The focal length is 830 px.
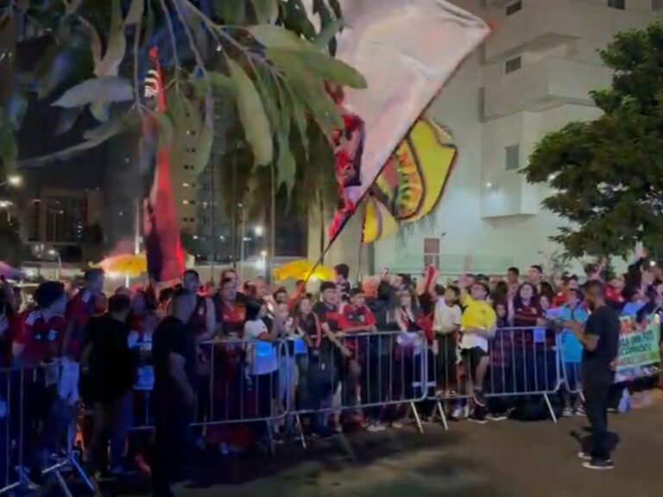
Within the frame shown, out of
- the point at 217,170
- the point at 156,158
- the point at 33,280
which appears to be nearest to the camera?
the point at 156,158

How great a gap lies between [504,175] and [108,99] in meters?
34.0

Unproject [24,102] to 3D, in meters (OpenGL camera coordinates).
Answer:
(-0.90, 0.43, -2.41)

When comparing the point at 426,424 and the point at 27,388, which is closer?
the point at 27,388

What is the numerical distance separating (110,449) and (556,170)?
13.2m

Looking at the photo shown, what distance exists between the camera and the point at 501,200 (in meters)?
35.8

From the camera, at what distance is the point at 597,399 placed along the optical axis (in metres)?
7.97

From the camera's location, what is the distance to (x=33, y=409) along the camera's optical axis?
6.76 metres

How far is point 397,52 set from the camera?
15.5 feet

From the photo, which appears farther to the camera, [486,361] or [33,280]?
[33,280]

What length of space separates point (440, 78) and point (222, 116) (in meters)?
2.22

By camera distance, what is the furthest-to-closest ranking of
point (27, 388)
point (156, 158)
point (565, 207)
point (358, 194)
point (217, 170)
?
point (565, 207) > point (27, 388) > point (358, 194) > point (217, 170) > point (156, 158)

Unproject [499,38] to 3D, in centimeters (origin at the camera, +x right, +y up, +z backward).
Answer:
(727, 911, -3591)

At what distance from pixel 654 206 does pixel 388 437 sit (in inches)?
390

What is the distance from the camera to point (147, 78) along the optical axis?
284cm

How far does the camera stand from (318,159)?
129 inches

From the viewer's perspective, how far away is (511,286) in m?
11.8

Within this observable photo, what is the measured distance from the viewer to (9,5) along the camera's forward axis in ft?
7.95

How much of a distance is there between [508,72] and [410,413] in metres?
28.3

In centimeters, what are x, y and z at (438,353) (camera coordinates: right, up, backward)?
(133, -131, -1032)

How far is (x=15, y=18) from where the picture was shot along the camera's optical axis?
2422 millimetres

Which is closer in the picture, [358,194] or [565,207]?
[358,194]

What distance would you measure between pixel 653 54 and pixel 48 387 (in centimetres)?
1543
